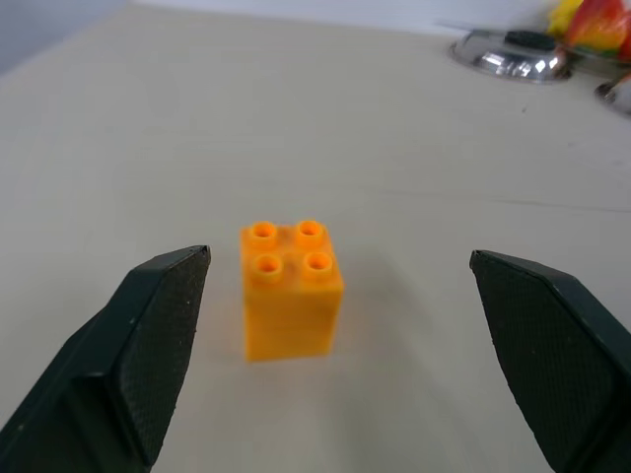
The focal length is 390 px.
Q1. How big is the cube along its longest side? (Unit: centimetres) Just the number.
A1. 4.8

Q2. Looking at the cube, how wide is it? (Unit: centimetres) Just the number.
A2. 3.1

